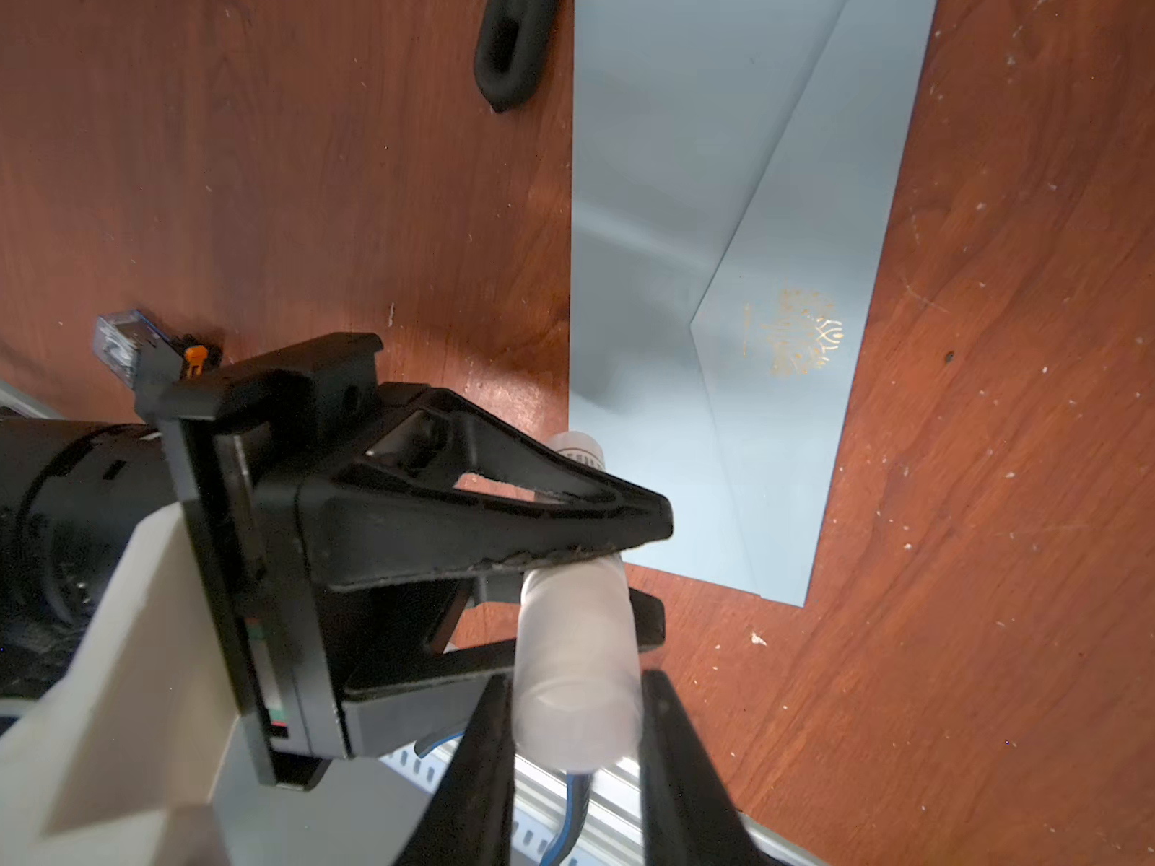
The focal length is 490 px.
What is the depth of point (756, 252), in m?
0.18
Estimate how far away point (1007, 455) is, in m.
0.17
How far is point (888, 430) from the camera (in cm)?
18.3
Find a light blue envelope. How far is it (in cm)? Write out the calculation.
Position in the image: (732, 182)
Edges: (573, 239), (868, 303)
Size in pixels = √((868 - 573)² + (303 - 239)²) = 302 px
Actual size ≈ 11.1 cm
Distance = focal length × actual size / size in pixels = 490 × 11.1 / 302 = 18.0 cm
